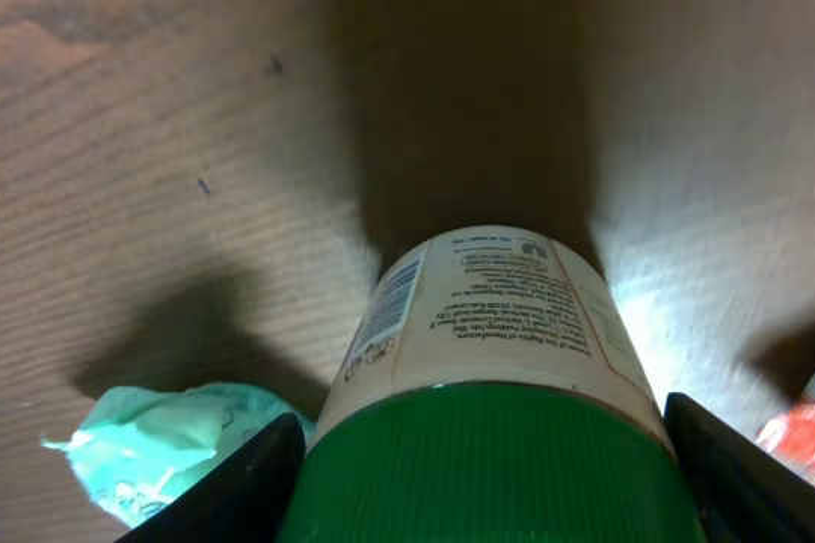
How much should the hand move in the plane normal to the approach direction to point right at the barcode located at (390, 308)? Left by 15 mm, up by 25 mm
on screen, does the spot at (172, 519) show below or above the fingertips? Below
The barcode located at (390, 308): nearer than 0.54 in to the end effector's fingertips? No
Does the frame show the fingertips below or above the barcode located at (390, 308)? Below
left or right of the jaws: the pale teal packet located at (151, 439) Left
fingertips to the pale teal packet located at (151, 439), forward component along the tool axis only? 17 mm
